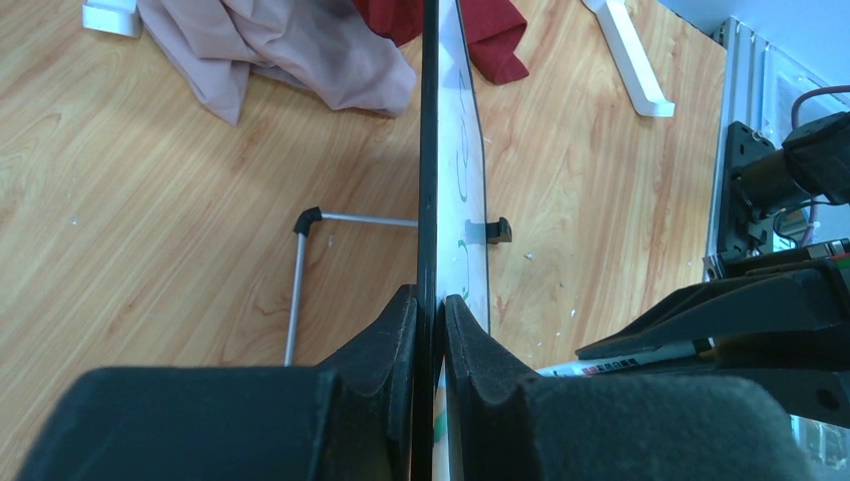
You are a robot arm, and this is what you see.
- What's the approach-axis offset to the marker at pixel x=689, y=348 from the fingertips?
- around 1.7cm
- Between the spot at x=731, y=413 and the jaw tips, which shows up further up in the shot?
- the jaw tips
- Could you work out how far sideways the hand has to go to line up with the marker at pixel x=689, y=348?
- 12.6cm right
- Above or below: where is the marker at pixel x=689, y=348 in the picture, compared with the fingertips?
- below
